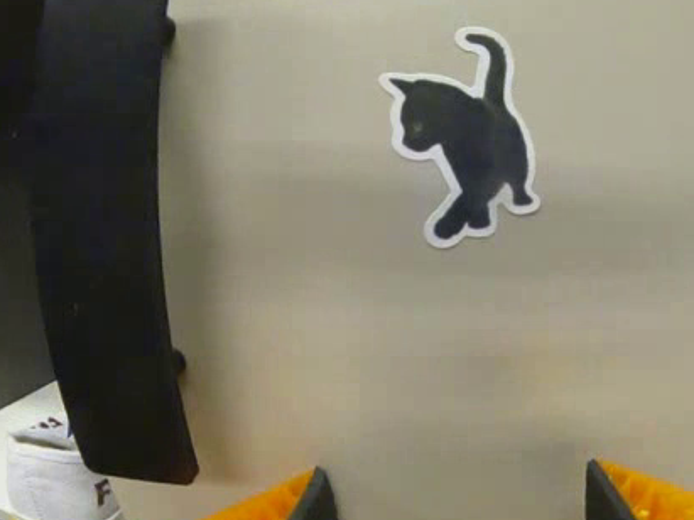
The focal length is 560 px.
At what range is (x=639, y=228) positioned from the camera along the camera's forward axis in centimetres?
12.6

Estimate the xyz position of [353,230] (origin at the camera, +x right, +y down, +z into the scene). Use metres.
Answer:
(0.002, -0.008, 0.134)

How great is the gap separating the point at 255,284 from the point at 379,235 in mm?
36

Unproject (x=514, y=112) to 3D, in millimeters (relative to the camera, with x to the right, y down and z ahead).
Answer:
(41, -42, 124)

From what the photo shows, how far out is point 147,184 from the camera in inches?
3.94

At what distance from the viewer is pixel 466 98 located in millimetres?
124

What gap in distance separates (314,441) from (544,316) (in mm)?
76

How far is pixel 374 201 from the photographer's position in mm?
132

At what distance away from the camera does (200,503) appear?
158 mm

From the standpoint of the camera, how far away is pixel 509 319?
135 mm

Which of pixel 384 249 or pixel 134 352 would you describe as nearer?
pixel 134 352

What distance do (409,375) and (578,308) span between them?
50 mm

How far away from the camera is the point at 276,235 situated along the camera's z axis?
13.6 centimetres

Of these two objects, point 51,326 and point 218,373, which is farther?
point 218,373

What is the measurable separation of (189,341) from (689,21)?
0.174 metres

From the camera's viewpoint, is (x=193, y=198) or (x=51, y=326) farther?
(x=193, y=198)

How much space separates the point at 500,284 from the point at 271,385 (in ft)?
0.230

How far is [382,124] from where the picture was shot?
0.419ft

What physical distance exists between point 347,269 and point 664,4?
121mm

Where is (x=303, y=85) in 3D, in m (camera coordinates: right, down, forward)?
(-0.012, -0.049, 0.128)

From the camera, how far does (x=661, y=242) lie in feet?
0.415
